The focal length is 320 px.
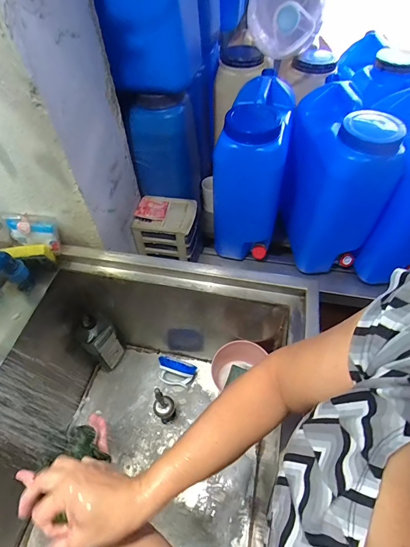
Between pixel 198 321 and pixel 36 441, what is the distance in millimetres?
576

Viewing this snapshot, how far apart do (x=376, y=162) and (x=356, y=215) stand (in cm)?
19.1

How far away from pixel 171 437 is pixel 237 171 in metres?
0.727

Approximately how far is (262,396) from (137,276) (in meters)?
0.424

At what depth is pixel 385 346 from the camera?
25.5 cm

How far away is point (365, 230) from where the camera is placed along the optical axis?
0.855 m

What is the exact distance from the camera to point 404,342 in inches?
9.56

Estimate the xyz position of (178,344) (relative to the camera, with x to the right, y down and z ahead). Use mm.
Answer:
(-83, 225, 1017)

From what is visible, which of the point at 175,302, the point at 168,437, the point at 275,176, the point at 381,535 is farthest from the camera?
the point at 175,302

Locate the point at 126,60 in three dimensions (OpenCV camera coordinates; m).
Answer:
(-0.175, -0.472, 0.711)

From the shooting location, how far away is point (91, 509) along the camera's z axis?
320 mm

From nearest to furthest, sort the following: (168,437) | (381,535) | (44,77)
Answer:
(381,535), (44,77), (168,437)

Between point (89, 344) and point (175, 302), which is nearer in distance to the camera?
point (89, 344)

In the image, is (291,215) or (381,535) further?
(291,215)

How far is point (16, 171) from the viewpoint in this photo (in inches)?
24.08

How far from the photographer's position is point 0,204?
27.17 inches

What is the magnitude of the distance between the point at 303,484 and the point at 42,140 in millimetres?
608

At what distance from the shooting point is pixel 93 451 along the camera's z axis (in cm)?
44.9

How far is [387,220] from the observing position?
2.559 ft

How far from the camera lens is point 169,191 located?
99.6 centimetres

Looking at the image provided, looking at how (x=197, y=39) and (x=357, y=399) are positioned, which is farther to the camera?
(x=197, y=39)

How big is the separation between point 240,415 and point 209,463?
6.2 cm

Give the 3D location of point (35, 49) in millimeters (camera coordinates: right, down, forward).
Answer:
(-242, -319, 457)
